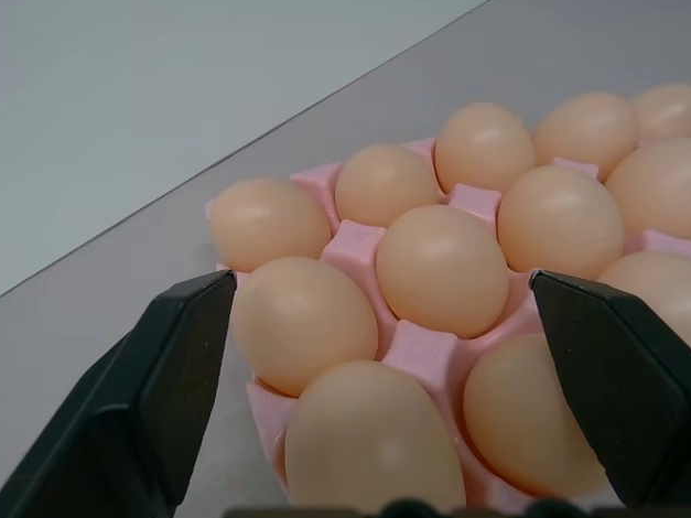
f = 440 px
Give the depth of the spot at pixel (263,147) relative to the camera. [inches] I'd say 9.8 inches.
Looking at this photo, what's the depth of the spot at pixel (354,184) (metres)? Approximately 0.155 metres.
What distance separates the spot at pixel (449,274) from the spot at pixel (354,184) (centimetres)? About 5.0 centimetres.
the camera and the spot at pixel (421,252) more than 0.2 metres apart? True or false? False
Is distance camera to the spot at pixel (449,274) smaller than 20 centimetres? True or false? True
